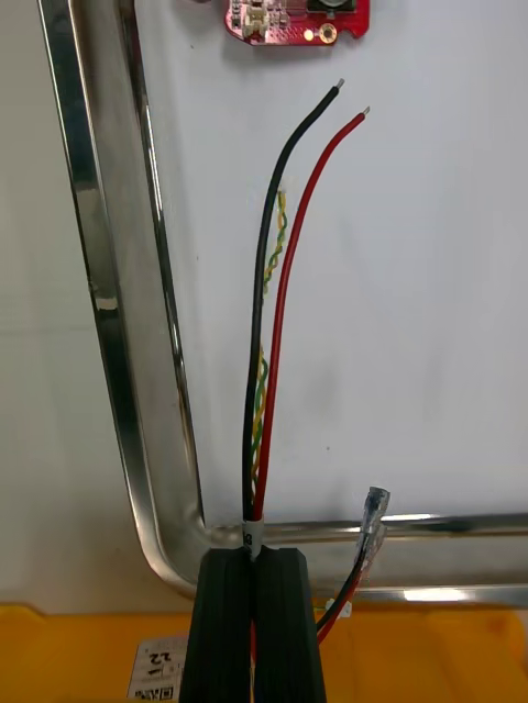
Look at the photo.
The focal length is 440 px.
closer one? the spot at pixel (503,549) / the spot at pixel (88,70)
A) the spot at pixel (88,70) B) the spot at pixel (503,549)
A
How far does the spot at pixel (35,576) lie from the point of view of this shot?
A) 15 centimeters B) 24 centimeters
B
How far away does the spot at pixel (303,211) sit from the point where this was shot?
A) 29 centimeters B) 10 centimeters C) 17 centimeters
C
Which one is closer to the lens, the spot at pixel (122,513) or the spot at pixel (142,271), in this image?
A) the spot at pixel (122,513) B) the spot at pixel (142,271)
B
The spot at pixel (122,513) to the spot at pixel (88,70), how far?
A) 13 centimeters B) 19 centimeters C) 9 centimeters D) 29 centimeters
B
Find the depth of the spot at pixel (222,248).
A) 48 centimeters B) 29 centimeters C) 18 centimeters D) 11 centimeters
C
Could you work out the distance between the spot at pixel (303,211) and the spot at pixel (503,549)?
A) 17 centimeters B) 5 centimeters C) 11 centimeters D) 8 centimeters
A
